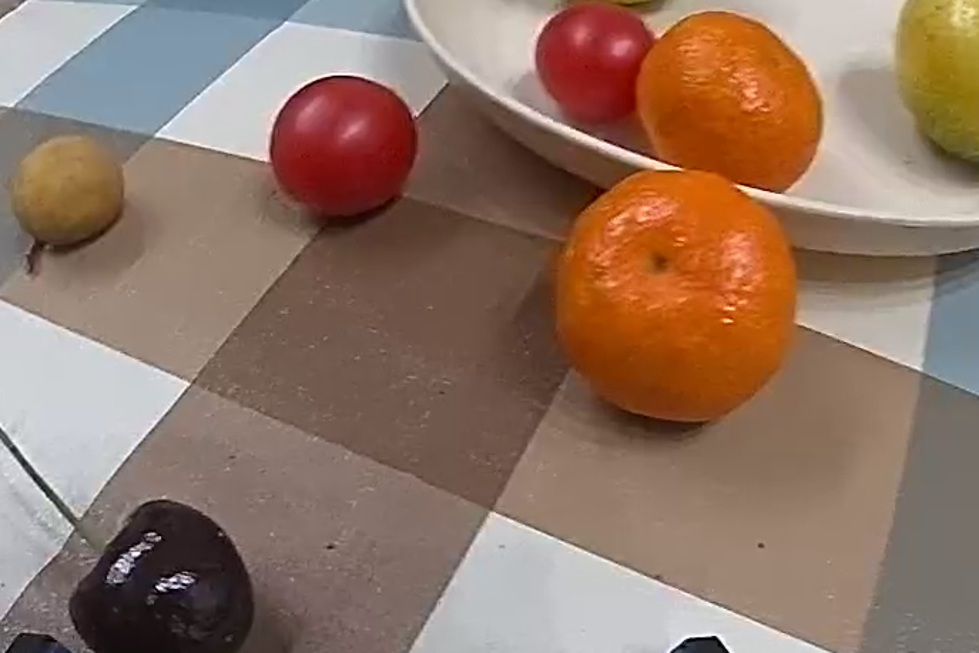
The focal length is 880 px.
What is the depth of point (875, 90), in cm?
19.4
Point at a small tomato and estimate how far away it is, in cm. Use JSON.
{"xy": [594, 60], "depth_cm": 17.6}
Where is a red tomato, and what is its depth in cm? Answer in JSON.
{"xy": [342, 144], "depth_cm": 17.1}
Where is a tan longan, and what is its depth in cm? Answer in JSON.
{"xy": [67, 187], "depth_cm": 18.5}
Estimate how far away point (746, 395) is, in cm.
13.1
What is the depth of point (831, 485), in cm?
13.6
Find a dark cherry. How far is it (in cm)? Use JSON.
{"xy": [164, 595], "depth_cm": 11.9}
